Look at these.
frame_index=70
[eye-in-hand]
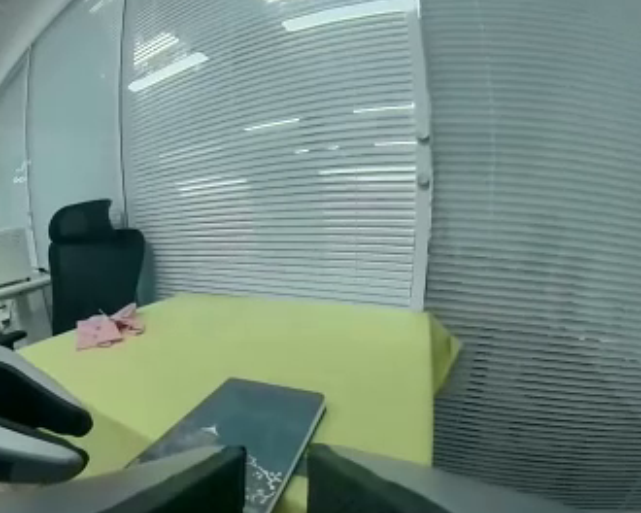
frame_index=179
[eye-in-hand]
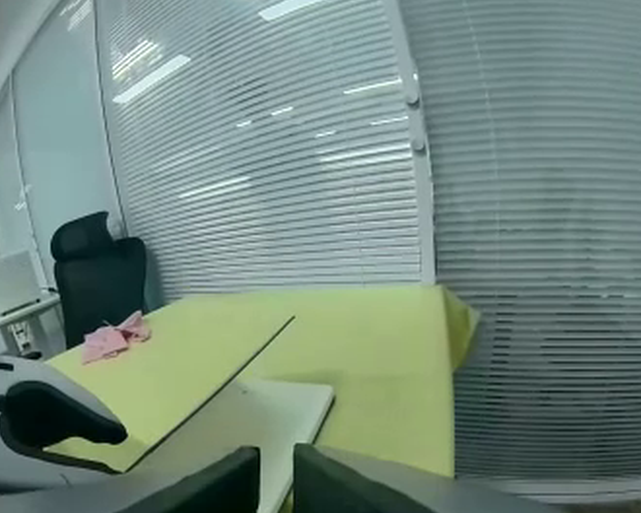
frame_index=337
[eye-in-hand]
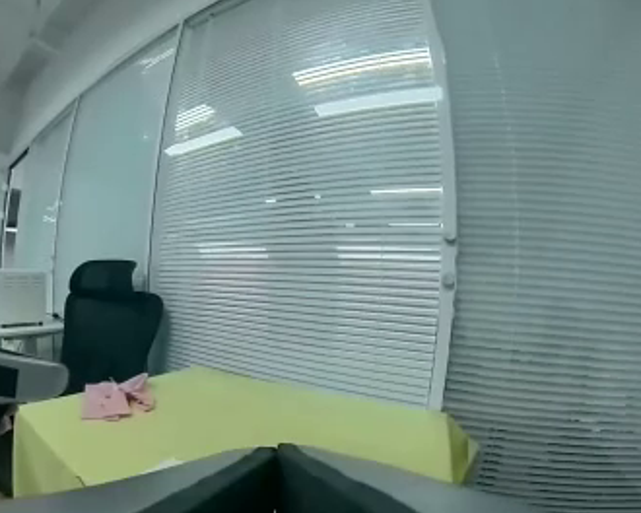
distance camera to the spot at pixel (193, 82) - 1110 mm
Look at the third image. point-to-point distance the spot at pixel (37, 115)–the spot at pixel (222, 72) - 2466 mm
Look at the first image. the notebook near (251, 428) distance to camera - 268 mm
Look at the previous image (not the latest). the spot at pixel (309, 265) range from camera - 795 mm
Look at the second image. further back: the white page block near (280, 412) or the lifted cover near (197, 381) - The lifted cover
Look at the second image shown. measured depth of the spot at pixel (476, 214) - 648 mm
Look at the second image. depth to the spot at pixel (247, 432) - 244 mm
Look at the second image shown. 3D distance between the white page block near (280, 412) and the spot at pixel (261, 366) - 132 mm
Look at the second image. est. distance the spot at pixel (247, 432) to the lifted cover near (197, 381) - 162 mm
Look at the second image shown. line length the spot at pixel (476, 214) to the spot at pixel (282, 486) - 664 mm
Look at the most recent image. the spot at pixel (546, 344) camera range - 595 mm
